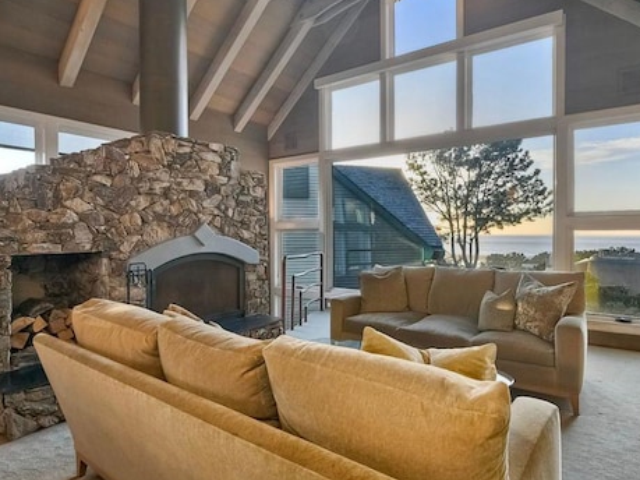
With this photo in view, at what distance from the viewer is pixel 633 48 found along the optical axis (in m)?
4.12

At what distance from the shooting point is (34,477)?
7.68 feet

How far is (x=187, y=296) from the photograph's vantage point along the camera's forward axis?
14.5ft

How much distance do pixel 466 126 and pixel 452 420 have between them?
5001 mm

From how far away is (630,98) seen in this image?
4.17m

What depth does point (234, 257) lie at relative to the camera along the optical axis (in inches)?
187

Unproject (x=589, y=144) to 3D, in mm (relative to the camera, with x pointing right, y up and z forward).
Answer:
(3031, 1077, 4499)

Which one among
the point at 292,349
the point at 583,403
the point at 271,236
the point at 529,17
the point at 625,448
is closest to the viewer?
the point at 292,349

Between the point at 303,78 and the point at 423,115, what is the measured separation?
2241mm

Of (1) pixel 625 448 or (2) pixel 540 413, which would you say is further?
(1) pixel 625 448

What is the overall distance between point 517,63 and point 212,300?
458cm

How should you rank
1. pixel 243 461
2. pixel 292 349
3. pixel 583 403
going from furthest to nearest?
pixel 583 403
pixel 292 349
pixel 243 461

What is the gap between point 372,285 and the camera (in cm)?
424

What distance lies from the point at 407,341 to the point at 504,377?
3.85 ft

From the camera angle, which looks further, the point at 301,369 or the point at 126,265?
the point at 126,265

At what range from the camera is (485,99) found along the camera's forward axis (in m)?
5.17

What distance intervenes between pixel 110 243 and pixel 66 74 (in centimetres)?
233

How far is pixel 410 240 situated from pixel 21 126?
4.85 meters

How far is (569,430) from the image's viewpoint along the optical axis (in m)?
2.58

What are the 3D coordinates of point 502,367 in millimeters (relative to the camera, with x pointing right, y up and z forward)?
(1375, -956, 3069)

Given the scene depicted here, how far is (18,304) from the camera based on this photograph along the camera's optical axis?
393cm

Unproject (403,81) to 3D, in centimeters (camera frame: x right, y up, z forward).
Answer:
(121, 227, 589)
